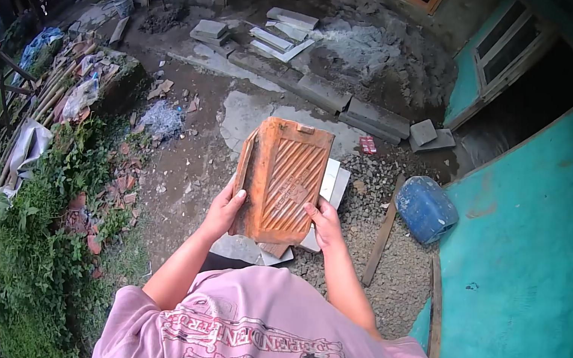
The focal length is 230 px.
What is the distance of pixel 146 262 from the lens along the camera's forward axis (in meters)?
1.41

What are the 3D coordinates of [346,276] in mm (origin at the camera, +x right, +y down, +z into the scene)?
(140, 231, 501)

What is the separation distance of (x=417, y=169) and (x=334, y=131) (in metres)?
0.81

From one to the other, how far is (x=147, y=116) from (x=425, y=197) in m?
2.28

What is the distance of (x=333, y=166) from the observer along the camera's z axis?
1.53m

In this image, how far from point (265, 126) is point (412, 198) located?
1.23 meters

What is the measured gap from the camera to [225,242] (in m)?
1.53

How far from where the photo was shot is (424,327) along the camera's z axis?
1.03m

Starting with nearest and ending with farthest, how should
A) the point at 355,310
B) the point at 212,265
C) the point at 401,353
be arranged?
the point at 401,353 < the point at 355,310 < the point at 212,265

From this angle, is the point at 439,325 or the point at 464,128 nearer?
the point at 439,325

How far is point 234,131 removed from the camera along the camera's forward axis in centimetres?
183.0

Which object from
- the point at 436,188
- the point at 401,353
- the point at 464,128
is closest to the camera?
the point at 401,353

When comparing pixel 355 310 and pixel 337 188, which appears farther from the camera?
pixel 337 188

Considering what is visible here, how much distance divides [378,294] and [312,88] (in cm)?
165.4

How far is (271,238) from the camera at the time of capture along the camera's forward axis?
1.773 feet

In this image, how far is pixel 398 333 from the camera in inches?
43.68

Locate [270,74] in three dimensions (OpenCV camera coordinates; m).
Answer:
(-0.148, -0.956, 1.968)

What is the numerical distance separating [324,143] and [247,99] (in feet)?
5.14

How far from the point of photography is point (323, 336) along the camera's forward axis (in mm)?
254

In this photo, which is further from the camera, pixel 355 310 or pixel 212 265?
pixel 212 265

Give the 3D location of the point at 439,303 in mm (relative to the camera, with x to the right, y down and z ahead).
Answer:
(860, 702, 963)

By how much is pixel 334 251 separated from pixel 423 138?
1820 mm

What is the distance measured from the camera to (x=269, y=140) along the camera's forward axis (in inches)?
19.80
